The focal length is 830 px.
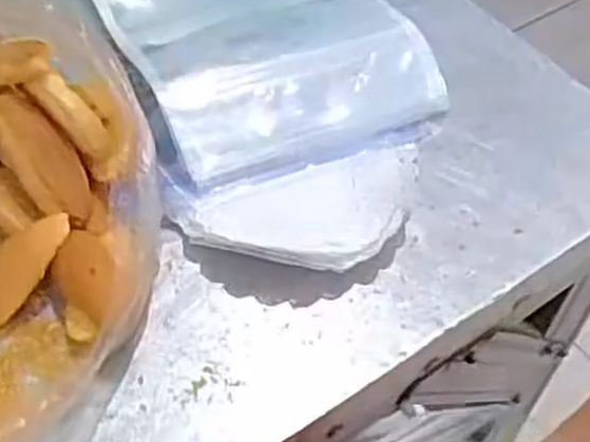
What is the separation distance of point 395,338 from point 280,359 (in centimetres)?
6.9

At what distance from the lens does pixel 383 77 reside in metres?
0.585

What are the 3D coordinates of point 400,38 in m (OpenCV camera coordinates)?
(0.076, -0.132, 0.596)

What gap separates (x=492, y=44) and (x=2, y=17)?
1.202 feet

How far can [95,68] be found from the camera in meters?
0.514

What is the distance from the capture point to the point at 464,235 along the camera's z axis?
1.765 ft

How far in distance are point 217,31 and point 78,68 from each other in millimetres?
117

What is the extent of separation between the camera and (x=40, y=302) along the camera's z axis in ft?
1.600

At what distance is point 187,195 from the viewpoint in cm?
53.3

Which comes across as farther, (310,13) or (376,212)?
(310,13)

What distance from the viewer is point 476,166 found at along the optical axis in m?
0.579

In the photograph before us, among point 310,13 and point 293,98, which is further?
point 310,13

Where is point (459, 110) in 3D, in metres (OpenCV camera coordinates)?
(0.119, -0.080, 0.599)

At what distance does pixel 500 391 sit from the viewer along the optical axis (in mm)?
738

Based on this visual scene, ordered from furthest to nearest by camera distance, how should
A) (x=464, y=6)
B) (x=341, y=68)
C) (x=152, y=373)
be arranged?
(x=464, y=6)
(x=341, y=68)
(x=152, y=373)

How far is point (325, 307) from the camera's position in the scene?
502 millimetres

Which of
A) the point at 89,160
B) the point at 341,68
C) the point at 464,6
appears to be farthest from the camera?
the point at 464,6

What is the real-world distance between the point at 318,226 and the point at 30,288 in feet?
0.570

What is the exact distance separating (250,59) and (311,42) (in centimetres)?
4.6

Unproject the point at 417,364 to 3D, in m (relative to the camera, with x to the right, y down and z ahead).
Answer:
(0.073, 0.085, 0.499)

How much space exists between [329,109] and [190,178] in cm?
11.0

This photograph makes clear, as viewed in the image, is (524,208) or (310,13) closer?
(524,208)

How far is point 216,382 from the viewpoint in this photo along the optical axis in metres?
0.466
